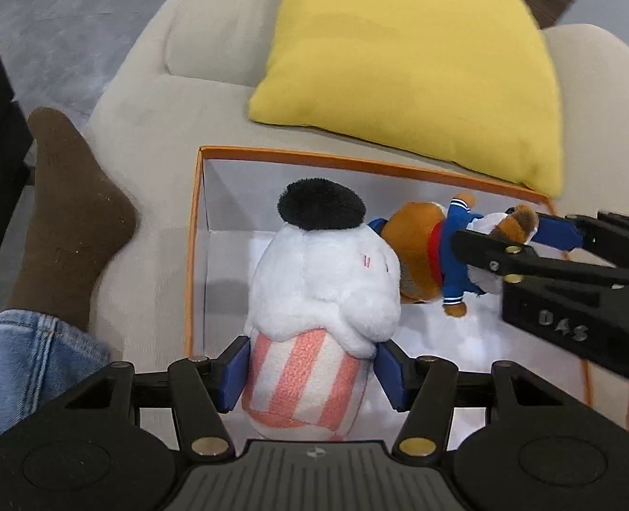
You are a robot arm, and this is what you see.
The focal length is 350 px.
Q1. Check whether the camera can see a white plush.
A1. Yes.

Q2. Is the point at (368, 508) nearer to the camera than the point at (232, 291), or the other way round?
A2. The point at (368, 508).

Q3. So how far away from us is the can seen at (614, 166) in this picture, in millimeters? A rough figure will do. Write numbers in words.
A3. Can not visible.

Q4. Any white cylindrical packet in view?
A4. No.

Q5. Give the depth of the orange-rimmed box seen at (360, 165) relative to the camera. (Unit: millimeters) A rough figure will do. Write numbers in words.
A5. Two hundred fifty-seven millimetres.

